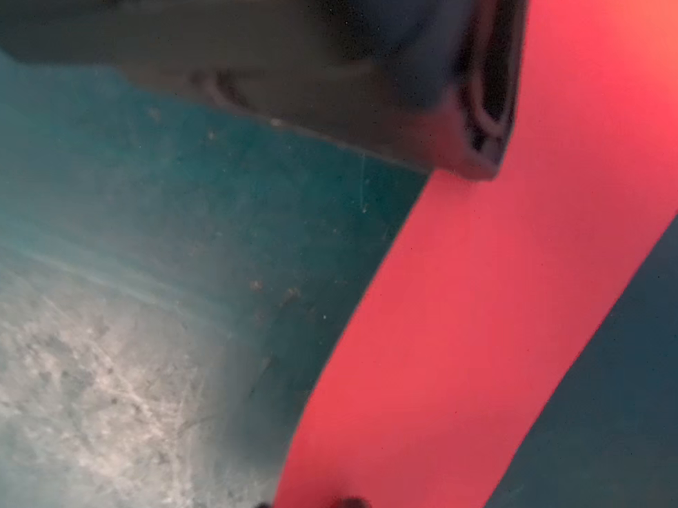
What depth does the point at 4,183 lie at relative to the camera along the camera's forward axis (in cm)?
13.6

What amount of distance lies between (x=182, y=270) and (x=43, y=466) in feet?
0.235

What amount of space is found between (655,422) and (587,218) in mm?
70

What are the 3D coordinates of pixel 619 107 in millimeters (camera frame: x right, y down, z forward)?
(84, -41, 151)

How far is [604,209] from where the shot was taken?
0.156 m

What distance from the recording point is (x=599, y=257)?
0.158 metres

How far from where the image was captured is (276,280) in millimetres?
147

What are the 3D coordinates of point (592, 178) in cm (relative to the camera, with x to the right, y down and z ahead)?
(7.7, -2.1, 15.2)

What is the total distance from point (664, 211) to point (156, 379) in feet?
0.574

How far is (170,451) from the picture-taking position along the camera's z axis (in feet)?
0.459

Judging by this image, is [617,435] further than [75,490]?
Yes

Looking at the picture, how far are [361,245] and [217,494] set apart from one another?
0.287 ft

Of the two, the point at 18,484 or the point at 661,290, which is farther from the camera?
the point at 661,290

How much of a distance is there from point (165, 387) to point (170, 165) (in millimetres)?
66

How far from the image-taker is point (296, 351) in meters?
0.147

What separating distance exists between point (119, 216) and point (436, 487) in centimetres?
12.6

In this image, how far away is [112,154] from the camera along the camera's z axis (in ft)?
0.464

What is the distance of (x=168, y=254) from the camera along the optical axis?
143mm

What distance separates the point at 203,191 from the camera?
145 mm

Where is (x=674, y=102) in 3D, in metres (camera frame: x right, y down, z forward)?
(0.105, -0.045, 0.160)
